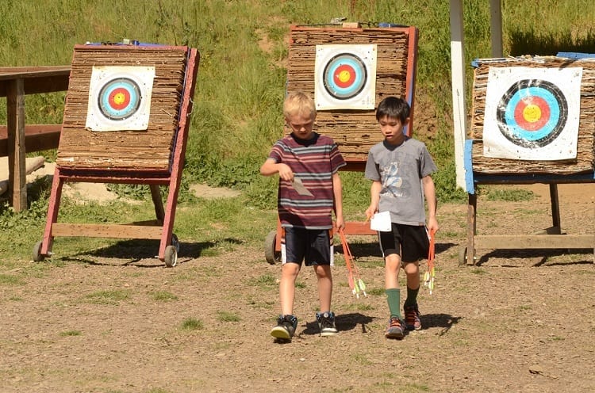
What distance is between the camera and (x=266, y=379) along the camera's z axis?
1104 cm

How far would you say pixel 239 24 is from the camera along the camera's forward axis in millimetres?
38562

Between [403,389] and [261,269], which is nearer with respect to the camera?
[403,389]

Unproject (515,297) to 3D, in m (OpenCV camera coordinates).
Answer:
(1.62, 0.75, 15.27)

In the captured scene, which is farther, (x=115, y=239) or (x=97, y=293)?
(x=115, y=239)

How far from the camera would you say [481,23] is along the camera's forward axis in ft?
115

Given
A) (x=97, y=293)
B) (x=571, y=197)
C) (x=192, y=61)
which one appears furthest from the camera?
(x=571, y=197)

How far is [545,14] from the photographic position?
36.9m

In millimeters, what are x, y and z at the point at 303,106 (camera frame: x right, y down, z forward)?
(36, -546, 12469)

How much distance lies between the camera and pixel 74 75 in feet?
63.9

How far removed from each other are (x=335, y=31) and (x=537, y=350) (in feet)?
26.0

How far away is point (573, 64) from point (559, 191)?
8.25 m

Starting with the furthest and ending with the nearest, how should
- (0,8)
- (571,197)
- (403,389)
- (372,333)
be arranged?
(0,8), (571,197), (372,333), (403,389)

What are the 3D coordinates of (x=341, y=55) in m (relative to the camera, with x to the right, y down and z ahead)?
(0.42, -1.33, 19.44)

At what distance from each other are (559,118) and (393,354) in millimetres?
6458

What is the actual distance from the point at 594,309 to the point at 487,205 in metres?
10.5

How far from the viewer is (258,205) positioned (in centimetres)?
2517

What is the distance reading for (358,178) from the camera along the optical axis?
2772 cm

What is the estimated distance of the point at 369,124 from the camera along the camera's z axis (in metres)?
19.1

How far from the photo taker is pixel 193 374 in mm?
11266

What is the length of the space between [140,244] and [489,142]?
14.5ft

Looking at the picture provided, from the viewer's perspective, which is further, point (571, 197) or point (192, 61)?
point (571, 197)

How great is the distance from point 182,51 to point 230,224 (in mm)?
4264
